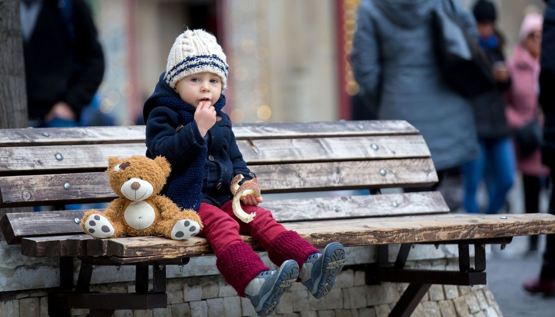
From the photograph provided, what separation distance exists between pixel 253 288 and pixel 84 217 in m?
0.58

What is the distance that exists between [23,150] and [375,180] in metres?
1.99

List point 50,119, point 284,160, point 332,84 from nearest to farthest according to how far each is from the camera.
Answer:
1. point 284,160
2. point 50,119
3. point 332,84

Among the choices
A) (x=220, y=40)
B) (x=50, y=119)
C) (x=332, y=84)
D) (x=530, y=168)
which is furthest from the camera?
(x=220, y=40)

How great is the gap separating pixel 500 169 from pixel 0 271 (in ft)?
26.6

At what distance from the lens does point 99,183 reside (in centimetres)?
693

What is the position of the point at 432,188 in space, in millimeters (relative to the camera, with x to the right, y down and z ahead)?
(913, 177, 10523)

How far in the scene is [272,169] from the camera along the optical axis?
767 cm

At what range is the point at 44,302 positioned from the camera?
6.64 m

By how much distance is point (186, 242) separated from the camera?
18.6ft

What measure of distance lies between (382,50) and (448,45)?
0.78 m

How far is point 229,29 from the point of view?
23.2 m

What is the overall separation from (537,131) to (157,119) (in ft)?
31.0

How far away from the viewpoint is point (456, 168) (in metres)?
16.4

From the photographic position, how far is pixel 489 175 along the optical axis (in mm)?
14891

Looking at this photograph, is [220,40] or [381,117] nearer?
[381,117]

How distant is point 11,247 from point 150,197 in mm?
777

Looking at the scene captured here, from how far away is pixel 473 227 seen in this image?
659 centimetres

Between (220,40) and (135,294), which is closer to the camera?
(135,294)

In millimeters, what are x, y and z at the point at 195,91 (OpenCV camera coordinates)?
(-292, -240, 6414)

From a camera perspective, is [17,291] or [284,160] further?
[284,160]

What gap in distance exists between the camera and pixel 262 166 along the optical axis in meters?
7.64

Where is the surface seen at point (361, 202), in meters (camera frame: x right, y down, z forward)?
(0.38, 0.20, 8.01)
